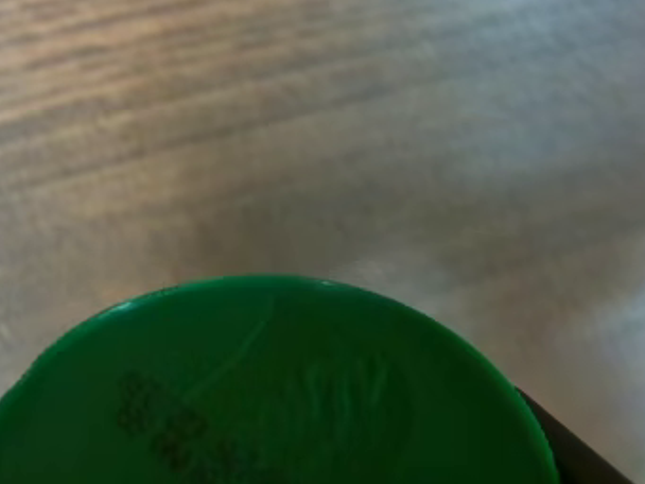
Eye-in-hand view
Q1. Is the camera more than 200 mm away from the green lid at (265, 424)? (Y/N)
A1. N

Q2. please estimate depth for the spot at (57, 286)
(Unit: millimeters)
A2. 141 mm

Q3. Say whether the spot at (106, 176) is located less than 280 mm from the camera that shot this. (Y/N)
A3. Y

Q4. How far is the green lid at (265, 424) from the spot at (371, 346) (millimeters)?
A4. 17 mm

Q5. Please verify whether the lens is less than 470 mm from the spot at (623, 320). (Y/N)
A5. Y

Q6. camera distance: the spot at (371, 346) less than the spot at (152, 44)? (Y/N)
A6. Y

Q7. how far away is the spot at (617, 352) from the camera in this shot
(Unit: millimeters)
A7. 235 mm

